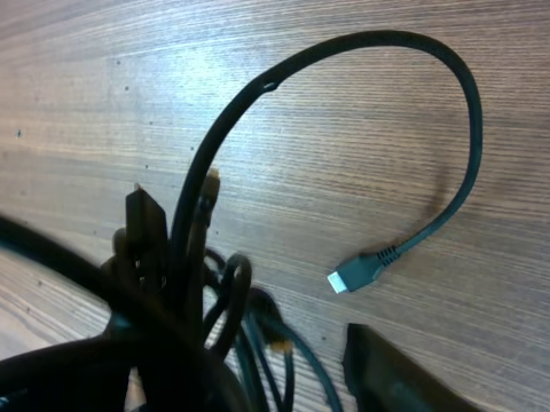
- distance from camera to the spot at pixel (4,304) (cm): 49
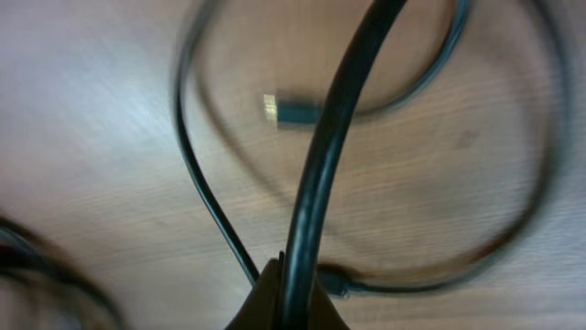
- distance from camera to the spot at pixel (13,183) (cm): 19
